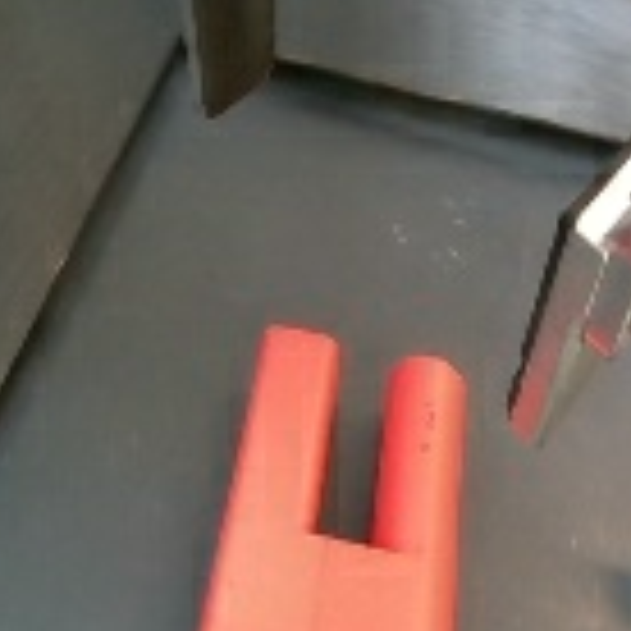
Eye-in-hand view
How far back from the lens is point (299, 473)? Approximately 19.4 cm.
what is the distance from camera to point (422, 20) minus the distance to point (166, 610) About 9.6 cm.
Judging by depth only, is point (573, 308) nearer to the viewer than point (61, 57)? yes
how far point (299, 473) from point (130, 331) Looks like 8.4 cm.
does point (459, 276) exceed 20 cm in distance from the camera yes
